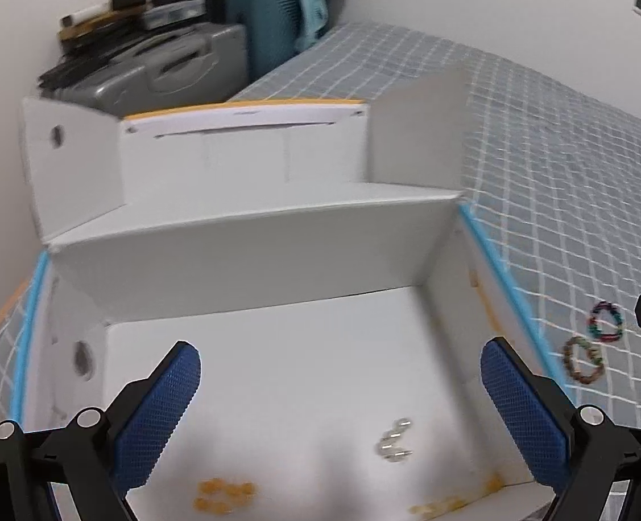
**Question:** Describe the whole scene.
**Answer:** An open white cardboard box with blue edging sits on a grey checked cloth, with a few shiny silvery pieces and some yellowish marks or pieces inside it. Two beaded rings lie on the cloth to the right, and a grey case and other items are piled against the wall at the back. Two black gripper fingers with blue pads reach in from the bottom corners.

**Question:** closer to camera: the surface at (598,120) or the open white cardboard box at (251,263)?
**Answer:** the open white cardboard box at (251,263)

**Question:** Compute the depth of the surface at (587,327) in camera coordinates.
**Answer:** about 32.7 centimetres

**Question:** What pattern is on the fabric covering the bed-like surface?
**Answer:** It has a grid of pale crossing lines on a grey background.

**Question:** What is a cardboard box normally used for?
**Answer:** It is normally used for storing, packing or carrying things.

